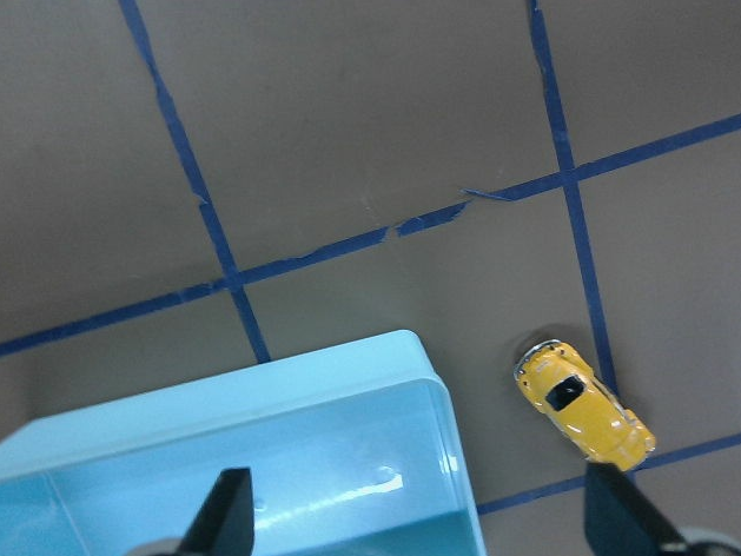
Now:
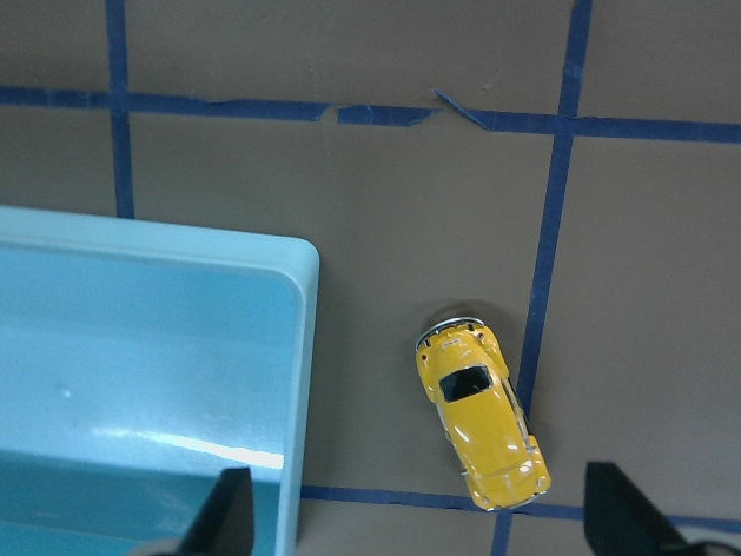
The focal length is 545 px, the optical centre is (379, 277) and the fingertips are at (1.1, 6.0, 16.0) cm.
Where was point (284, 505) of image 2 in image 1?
[480, 533]
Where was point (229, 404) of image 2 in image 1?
[387, 469]
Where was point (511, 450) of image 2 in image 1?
[617, 427]
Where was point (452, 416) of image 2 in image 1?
[563, 419]
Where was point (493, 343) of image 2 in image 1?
[573, 353]
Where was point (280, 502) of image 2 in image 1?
[477, 532]
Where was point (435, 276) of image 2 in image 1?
[510, 319]
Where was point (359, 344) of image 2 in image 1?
[470, 389]
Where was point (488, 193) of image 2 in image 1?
[528, 246]
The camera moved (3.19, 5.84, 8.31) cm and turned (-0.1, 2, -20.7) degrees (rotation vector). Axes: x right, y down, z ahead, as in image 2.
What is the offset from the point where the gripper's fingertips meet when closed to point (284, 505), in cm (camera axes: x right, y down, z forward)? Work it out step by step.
In image 1: (480, 533)
Lens distortion: small
With the camera's turn undone = (480, 533) rotated by (0.1, -2, 20.7) degrees = (365, 547)
Disparity in x = 365 - 284 = 81 px
Pixels from centre = 365 - 379 = -14 px
Depth = (focal length × move right - pixels from centre × move ahead) / disparity = (545 × 3.19 - (-14) × 8.31) / 81 = (1738.55 - (-116.34)) / 81 = 1854.89 / 81 = 22.9 cm
Right of the camera = (x - centre x) × depth / focal length = (284 - 379) × 22.9 / 545 = -4.0 cm
Down from the camera = (y - centre y) × depth / focal length = (505 - 277) × 22.9 / 545 = 9.6 cm
Offset = (right, down, depth) - fingertips = (-4.0, 9.6, 22.9) - (1.1, 6.0, 16.0) = (-5.1, 3.6, 6.9) cm
Between the fingers? no
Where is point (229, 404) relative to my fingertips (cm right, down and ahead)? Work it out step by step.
In image 1: (387, 469)
Lens distortion: small
With the camera's turn undone = (387, 469) rotated by (0.1, -2, 20.7) degrees = (300, 455)
Disparity in x = 300 - 229 = 71 px
Pixels from centre = 300 - 379 = -79 px
Depth = (focal length × move right - pixels from centre × move ahead) / disparity = (545 × 3.19 - (-79) × 8.31) / 71 = (1738.55 - (-656.49)) / 71 = 2395.04 / 71 = 33.7 cm
Right of the camera = (x - centre x) × depth / focal length = (229 - 379) × 33.7 / 545 = -9.3 cm
Down from the camera = (y - centre y) × depth / focal length = (404 - 277) × 33.7 / 545 = 7.9 cm
Offset = (right, down, depth) - fingertips = (-9.3, 7.9, 33.7) - (1.1, 6.0, 16.0) = (-10.4, 1.9, 17.7) cm
Between the fingers? no
